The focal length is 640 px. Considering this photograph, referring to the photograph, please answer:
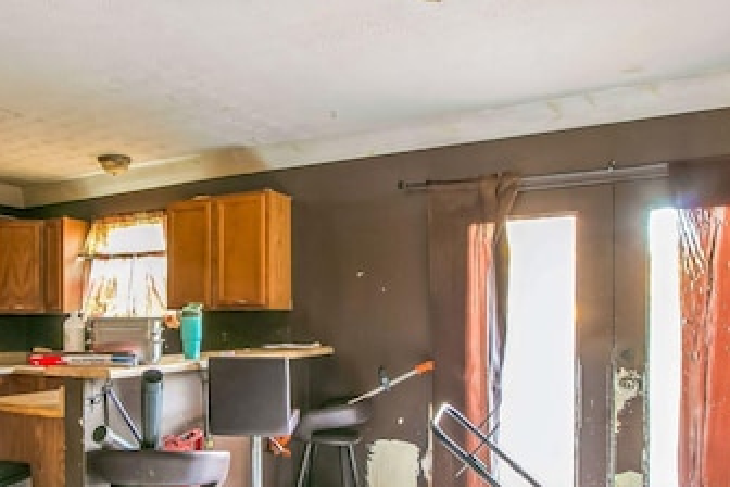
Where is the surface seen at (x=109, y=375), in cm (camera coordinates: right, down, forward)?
(-105, 54, 247)

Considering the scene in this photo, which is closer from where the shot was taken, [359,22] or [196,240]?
[359,22]

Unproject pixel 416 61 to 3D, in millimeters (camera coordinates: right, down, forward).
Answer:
(218, -859, 3258)

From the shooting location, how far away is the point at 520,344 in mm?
3976

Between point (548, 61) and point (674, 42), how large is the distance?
51 centimetres

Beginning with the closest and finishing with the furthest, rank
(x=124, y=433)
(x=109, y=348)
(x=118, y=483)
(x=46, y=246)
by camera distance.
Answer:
(x=118, y=483) < (x=124, y=433) < (x=109, y=348) < (x=46, y=246)

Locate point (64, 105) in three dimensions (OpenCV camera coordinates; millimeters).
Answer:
(-1739, -792, 3553)

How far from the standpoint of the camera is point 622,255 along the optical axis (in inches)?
147

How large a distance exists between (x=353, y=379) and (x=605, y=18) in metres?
2.52

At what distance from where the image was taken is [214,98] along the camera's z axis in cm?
361

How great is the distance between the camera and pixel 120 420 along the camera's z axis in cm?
272

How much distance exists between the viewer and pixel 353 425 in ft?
12.6

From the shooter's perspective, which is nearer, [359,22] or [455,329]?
[359,22]

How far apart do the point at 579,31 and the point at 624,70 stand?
619mm

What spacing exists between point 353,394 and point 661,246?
1.99 m

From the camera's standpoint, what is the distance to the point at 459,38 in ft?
9.87

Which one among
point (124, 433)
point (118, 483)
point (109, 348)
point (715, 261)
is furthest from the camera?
point (109, 348)

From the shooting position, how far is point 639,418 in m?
3.63

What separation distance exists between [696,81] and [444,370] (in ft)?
6.57

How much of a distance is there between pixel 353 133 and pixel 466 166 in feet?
2.60

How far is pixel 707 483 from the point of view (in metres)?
3.33

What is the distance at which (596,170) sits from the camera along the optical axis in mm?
3837

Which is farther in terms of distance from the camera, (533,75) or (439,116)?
(439,116)
